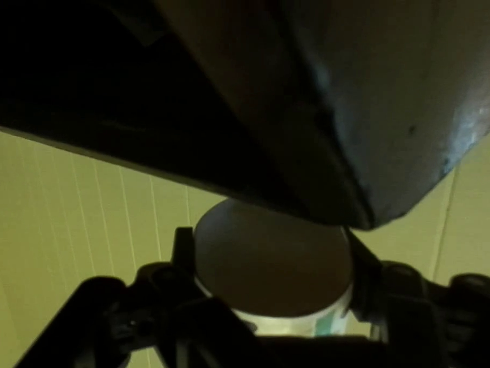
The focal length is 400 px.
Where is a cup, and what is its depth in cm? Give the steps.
Position in the image: (275, 265)
Endpoints: (195, 254), (350, 294)
Apparent size = sqrt((350 - 195)^2 + (294 - 254)^2) = 160 px
Physical size ≈ 5.4 cm
Distance from the camera = focal length * physical size / apparent size = 400 * 5.4 / 160 = 13.5 cm
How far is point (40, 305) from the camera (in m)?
1.241
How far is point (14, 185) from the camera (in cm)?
105.4
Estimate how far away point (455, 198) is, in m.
0.344
